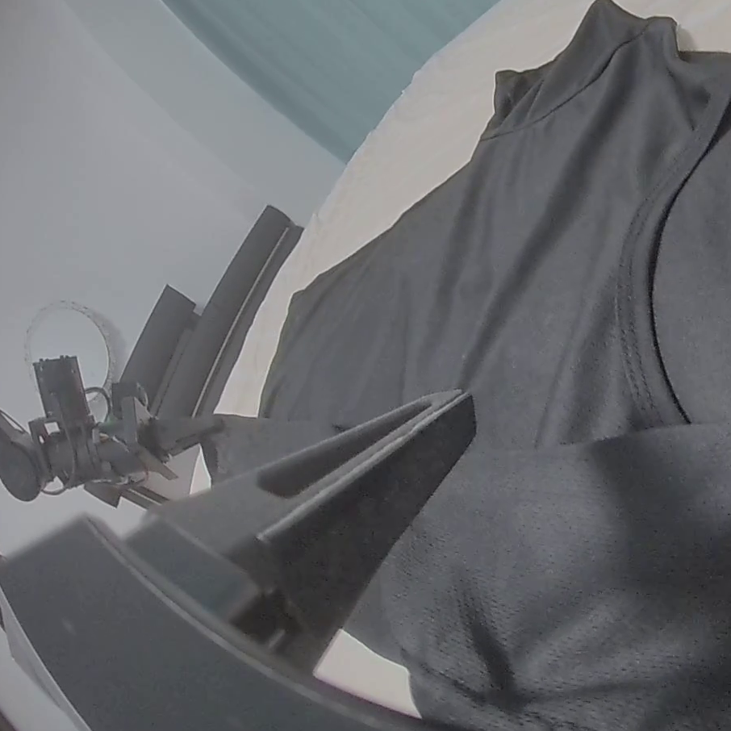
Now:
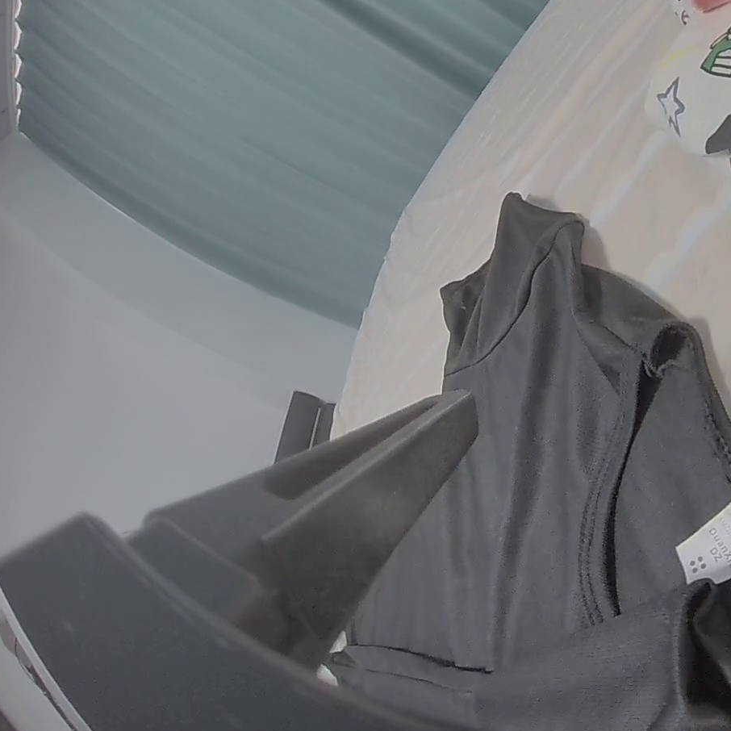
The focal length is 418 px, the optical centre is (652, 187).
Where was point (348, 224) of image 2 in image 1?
[373, 59]
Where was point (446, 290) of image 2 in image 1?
[501, 74]
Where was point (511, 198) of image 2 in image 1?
[604, 1]
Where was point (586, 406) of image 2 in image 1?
[655, 136]
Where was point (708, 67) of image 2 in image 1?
out of view
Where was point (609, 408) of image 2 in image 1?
[680, 137]
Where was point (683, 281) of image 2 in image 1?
out of view
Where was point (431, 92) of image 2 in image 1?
out of view
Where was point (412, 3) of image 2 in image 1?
out of view
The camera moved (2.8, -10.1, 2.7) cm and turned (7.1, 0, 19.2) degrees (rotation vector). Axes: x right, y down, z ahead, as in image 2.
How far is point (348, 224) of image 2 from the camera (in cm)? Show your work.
Same point in image 1: (373, 59)
Lens distortion: too large to triangulate
Depth ≈ 172.2 cm
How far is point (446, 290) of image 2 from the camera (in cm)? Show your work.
Same point in image 1: (501, 74)
Lens distortion: too large to triangulate
Depth ≈ 35.1 cm
